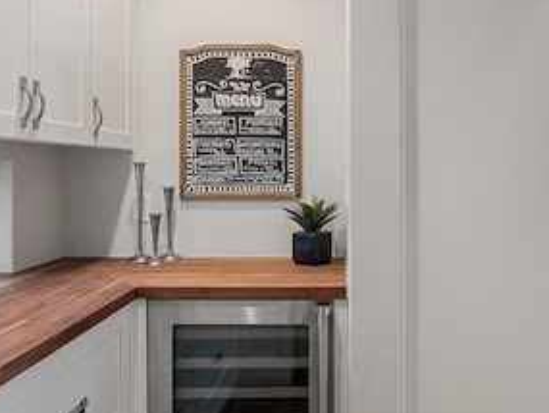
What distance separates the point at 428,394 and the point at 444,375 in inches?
3.1

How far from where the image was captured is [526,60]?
1.95 metres

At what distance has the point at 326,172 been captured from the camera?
2.77m

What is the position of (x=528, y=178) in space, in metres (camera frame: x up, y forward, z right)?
(0.09, 1.97, 0.82)

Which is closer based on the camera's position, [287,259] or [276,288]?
[276,288]

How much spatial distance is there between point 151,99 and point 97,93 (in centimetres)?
45

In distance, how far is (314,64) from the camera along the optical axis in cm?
274

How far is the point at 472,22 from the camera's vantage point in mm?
1952

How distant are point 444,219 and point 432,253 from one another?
12 centimetres

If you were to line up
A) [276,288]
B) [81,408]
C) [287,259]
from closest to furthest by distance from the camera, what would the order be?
[81,408], [276,288], [287,259]

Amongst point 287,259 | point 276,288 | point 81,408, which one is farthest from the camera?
point 287,259

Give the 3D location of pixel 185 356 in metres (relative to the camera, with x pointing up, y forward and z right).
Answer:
(-0.49, 2.16, -0.28)

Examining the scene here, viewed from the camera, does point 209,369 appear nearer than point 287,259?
Yes

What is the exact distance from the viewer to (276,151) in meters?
2.77

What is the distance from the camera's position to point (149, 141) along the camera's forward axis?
2854 mm

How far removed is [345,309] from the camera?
2.04 metres

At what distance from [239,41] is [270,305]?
124 cm

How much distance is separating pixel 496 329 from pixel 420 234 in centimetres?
39

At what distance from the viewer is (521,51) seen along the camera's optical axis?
195 centimetres

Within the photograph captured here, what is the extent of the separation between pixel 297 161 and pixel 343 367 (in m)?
1.01

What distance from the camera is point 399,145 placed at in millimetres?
1921

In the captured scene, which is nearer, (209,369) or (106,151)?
(209,369)

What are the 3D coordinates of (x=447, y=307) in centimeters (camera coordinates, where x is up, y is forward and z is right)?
(-33, 202, 56)
